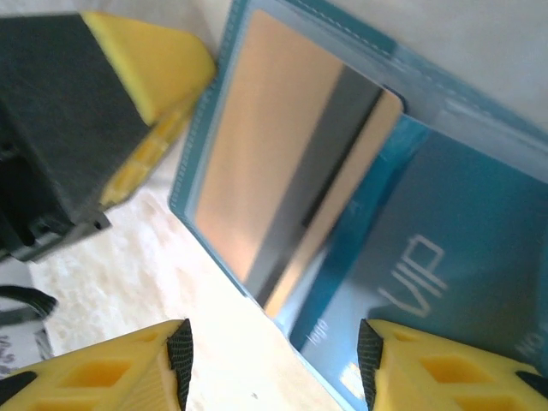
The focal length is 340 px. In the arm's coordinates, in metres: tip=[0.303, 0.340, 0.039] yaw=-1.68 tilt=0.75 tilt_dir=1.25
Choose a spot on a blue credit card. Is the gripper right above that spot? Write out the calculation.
Blue credit card: pixel (449, 263)
Where the gripper would land: (315, 308)
Offset right in the picture ≈ 0.035 m
Offset up in the picture ≈ 0.027 m
Picture right, in the arm's axes = (cos(yaw), sin(yaw)) = (cos(-1.68), sin(-1.68)) = (-0.109, -0.994)
Picture up, in the arm's axes = (-sin(yaw), cos(yaw)) = (0.994, -0.109)
Move = offset right · picture right + offset up · picture up = 0.035 · (-0.109, -0.994) + 0.027 · (0.994, -0.109) = (0.023, -0.038) m
Goal = tip + move = (0.303, 0.340) + (0.023, -0.038) = (0.326, 0.302) m
Distance to move = √(0.023² + (-0.038)²) = 0.044 m
Lined up (within 0.02 m)? 0.044 ≥ 0.02, so no
